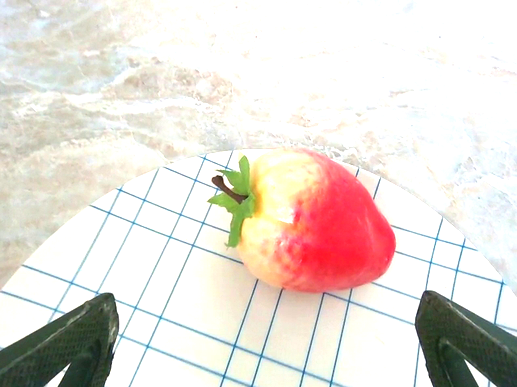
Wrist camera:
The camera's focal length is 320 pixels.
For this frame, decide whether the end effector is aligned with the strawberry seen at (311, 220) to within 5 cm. Yes.
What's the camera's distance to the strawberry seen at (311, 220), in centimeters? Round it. 11 cm.
